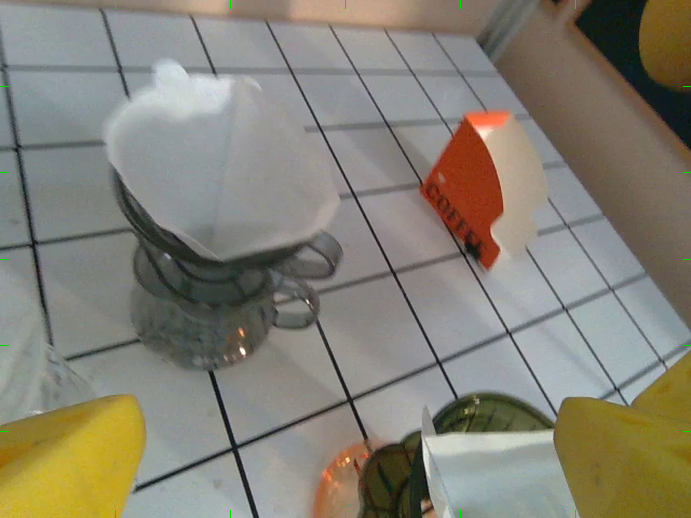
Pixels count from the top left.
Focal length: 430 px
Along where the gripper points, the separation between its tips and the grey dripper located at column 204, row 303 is 0.149 metres.
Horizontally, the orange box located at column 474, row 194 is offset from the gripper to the right.
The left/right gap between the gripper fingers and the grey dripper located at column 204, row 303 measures 0.086 metres left.
